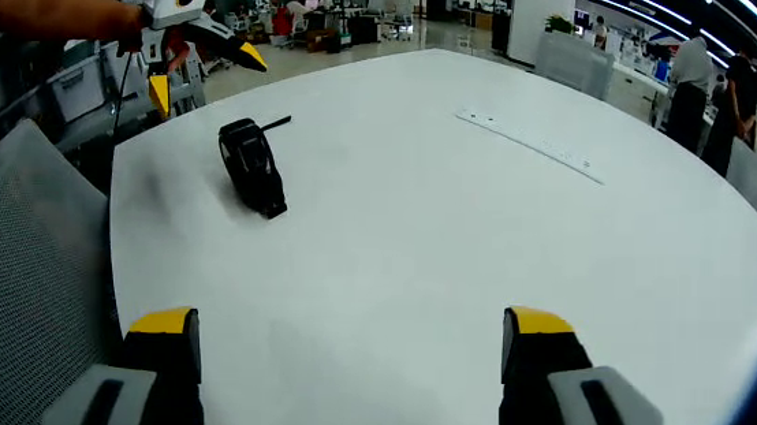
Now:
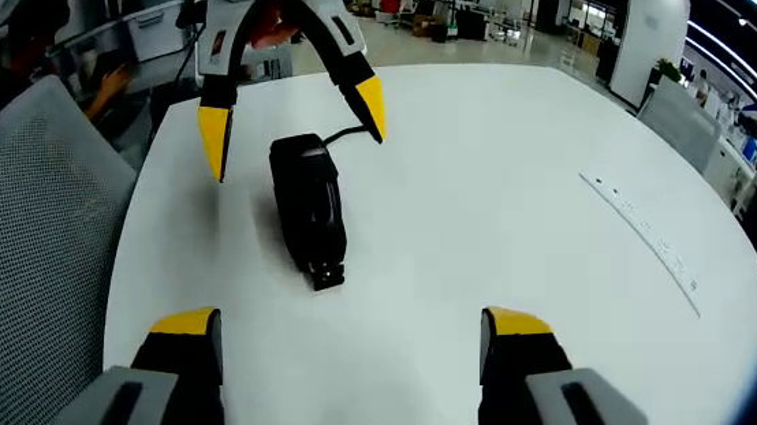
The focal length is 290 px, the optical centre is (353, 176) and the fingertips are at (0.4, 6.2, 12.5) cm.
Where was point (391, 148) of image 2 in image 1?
[312, 137]
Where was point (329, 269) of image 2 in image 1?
[277, 205]
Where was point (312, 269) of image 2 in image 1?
[266, 211]
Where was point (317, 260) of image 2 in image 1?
[268, 200]
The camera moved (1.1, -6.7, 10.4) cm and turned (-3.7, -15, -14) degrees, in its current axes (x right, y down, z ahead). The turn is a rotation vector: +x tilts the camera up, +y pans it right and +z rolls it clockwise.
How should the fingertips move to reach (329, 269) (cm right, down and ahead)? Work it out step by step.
Match in image 1: (277, 205)
Lens distortion: small
With the camera's turn undone = (277, 205) rotated by (3.7, 15, 14) degrees = (352, 176)
Shift in y = 176 - 269 = -93 px
Pixels from centre = 176 - 176 = 0 px
Depth = (focal length × move down - pixels from centre × move ahead) / shift = (290 × (-6.7) - 0 × 10.4) / (-93) = (-1943 - 0) / (-93) = -1943 / (-93) = 20.9 cm
Right of the camera ≈ -1.8 cm
Down from the camera ≈ 6.9 cm
Offset = (right, down, depth) - fingertips = (-1.8, 6.9, 20.9) - (0.4, 6.2, 12.5) = (-2.2, 0.7, 8.4) cm
Between the fingers? no
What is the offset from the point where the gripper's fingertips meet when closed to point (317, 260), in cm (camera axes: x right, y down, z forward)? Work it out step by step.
Match in image 1: (268, 200)
Lens distortion: small
With the camera's turn undone = (268, 200) rotated by (3.7, 15, 14) degrees = (345, 169)
Shift in y = 169 - 260 = -91 px
Pixels from centre = 169 - 176 = -7 px
Depth = (focal length × move down - pixels from centre × move ahead) / shift = (290 × (-6.7) - (-7) × 10.4) / (-91) = (-1943 - (-72.8)) / (-91) = -1870.2 / (-91) = 20.6 cm
Right of the camera ≈ -2.6 cm
Down from the camera ≈ 6.1 cm
Offset = (right, down, depth) - fingertips = (-2.6, 6.1, 20.6) - (0.4, 6.2, 12.5) = (-3.0, -0.1, 8.1) cm
Between the fingers? no
